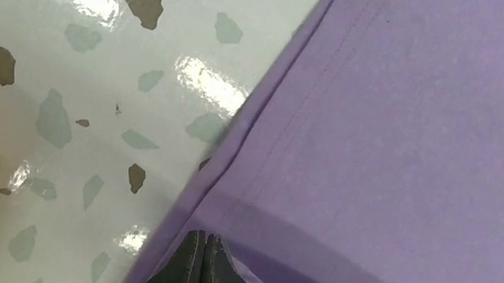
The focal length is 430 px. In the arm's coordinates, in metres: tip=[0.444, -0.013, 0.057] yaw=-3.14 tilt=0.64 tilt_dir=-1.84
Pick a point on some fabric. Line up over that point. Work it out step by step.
Fabric: pixel (391, 183)
Where the gripper would land: (189, 204)
Error right in the image ≈ 0.098 m
Error up in the image ≈ 0.005 m
Image right, in the arm's axes = (cos(yaw), sin(yaw)) = (cos(-3.14), sin(-3.14)) = (-1.000, -0.002)
Image up, in the arm's axes = (-sin(yaw), cos(yaw)) = (0.002, -1.000)
Move = error right × image right + error up × image up = 0.098 × (-1.000, -0.002) + 0.005 × (0.002, -1.000) = (-0.098, -0.005) m
Target = tip + move = (0.444, -0.013) + (-0.098, -0.005) = (0.346, -0.018) m
Distance to move = √((-0.098)² + (-0.005)²) = 0.098 m
Lined up before moving (within 0.02 m)? 0.098 ≥ 0.02, so no
